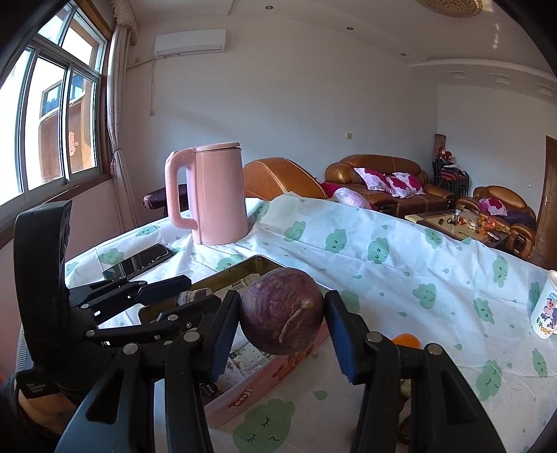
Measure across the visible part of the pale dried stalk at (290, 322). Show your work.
Real size ≈ 2.2 cm
Edge pixels: (279, 335), (311, 301)
Size in the image = √((311 - 279)² + (335 - 301)²) = 47 px
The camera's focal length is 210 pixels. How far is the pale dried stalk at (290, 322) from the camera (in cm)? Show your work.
Distance from the camera = focal length · real size / size in the image = 210 · 2.2 / 47 = 9.8 cm
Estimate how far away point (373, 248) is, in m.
0.397
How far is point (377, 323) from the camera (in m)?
0.245
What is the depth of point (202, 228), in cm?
44.4
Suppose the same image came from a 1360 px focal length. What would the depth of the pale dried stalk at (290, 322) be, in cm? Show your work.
Distance from the camera = focal length · real size / size in the image = 1360 · 2.2 / 47 = 63.7 cm
